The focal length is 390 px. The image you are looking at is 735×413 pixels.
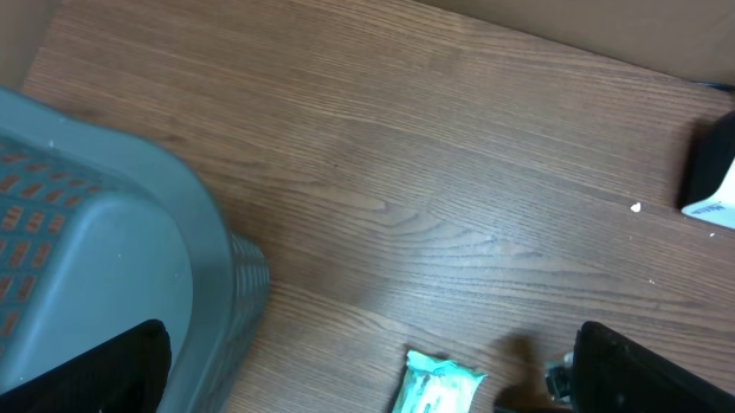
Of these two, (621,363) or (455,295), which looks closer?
(621,363)

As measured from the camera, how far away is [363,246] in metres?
0.441

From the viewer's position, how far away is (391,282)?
0.435 meters

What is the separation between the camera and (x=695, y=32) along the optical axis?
397 millimetres

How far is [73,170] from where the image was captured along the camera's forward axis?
354 mm

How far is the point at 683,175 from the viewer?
44.7cm

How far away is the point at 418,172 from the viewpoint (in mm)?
452

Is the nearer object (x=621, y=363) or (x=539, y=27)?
(x=621, y=363)

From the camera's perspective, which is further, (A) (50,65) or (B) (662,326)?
(A) (50,65)

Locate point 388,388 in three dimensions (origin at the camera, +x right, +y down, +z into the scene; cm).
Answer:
(2.3, 20.1, 42.1)

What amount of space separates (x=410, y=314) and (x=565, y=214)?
213 mm

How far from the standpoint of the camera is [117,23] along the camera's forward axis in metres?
0.482

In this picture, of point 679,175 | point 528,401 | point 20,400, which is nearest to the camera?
point 20,400

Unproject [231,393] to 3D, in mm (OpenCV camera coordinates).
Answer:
(-151, 207, 422)

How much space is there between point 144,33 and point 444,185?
16.48 inches

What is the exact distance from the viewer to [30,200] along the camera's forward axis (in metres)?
0.357

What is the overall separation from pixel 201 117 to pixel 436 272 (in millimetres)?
334

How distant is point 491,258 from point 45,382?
1.389ft

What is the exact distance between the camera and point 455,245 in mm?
441

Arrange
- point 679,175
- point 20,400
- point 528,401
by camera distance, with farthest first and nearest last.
point 679,175 → point 528,401 → point 20,400

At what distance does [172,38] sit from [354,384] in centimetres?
47.1

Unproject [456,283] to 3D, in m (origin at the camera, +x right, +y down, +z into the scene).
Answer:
(0.101, 0.087, 0.435)

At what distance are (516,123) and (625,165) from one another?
13.6 centimetres
